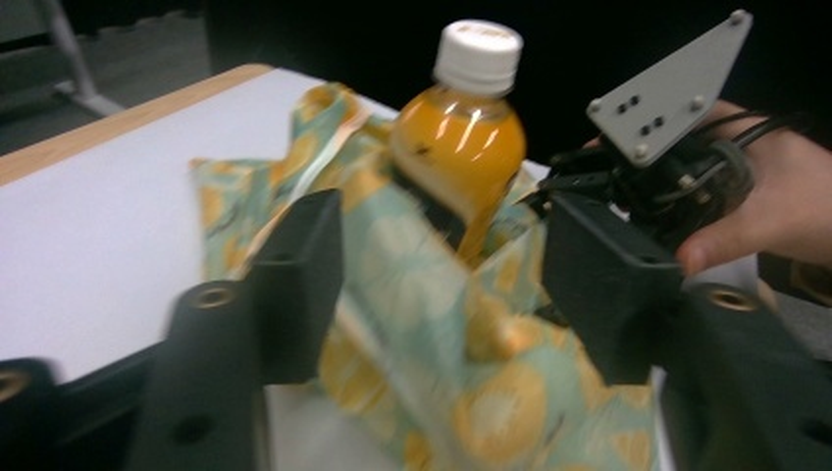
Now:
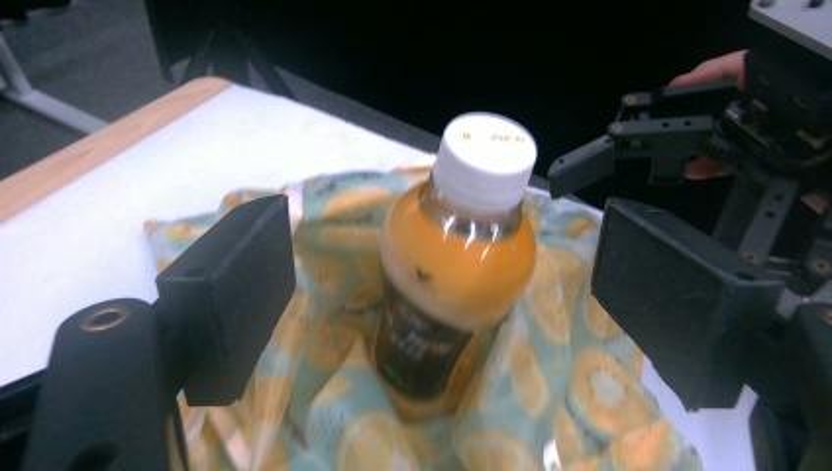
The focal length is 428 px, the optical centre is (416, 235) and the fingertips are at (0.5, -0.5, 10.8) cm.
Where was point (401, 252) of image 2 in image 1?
[408, 134]
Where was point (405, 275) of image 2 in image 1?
[408, 153]
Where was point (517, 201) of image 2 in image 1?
[506, 85]
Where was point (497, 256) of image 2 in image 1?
[487, 134]
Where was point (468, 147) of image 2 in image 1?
[465, 36]
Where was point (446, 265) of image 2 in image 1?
[445, 142]
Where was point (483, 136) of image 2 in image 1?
[477, 30]
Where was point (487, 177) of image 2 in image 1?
[482, 55]
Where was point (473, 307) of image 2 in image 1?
[467, 182]
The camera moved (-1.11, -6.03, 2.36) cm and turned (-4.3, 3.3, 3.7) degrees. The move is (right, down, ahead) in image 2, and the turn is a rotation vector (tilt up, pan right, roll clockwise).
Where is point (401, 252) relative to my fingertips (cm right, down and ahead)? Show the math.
Same point in image 1: (408, 134)
Lens distortion: small
Corrected for the turn = (408, 134) rotated by (4.3, -3.3, -3.7) degrees = (375, 101)
Parallax in y = 101 - 252 = -151 px
Pixels from centre = 101 - 235 = -134 px
Depth = (focal length × move down - pixels from centre × move ahead) / parallax = (428 × (-6.03) - (-134) × 2.36) / (-151) = (-2580.84 - (-316.24)) / (-151) = -2264.6 / (-151) = 15.0 cm
Right of the camera = (x - centre x) × depth / focal length = (401 - 416) × 15.0 / 428 = -0.5 cm
Down from the camera = (y - centre y) × depth / focal length = (252 - 235) × 15.0 / 428 = 0.6 cm
Offset = (right, down, depth) - fingertips = (-0.5, 0.6, 15.0) - (0.5, -0.5, 10.8) = (-1.0, 1.1, 4.2) cm
Would closing now pinch that exact spot? no
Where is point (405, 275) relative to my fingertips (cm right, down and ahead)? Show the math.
Same point in image 1: (408, 153)
Lens distortion: small
Corrected for the turn = (408, 153) rotated by (4.3, -3.3, -3.7) degrees = (376, 120)
Parallax in y = 120 - 275 = -155 px
Pixels from centre = 120 - 235 = -115 px
Depth = (focal length × move down - pixels from centre × move ahead) / parallax = (428 × (-6.03) - (-115) × 2.36) / (-155) = (-2580.84 - (-271.4)) / (-155) = -2309.44 / (-155) = 14.9 cm
Right of the camera = (x - centre x) × depth / focal length = (405 - 416) × 14.9 / 428 = -0.4 cm
Down from the camera = (y - centre y) × depth / focal length = (275 - 235) × 14.9 / 428 = 1.4 cm
Offset = (right, down, depth) - fingertips = (-0.4, 1.4, 14.9) - (0.5, -0.5, 10.8) = (-0.9, 1.9, 4.1) cm
Would closing now pinch that exact spot? no
